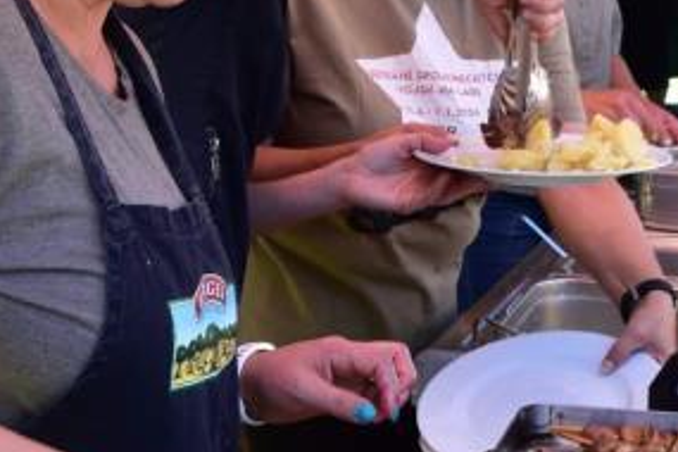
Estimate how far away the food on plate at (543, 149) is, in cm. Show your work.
Edge pixels: (438, 155), (668, 152)
Real span ≈ 36.5 cm
Span in pixels = √((668 − 438)² + (155 − 152)²) = 230 px
Focal length ≈ 1500 px
Depth = focal length × real span ÷ span in pixels = 1500 × 36.5 ÷ 230 = 238.0 cm
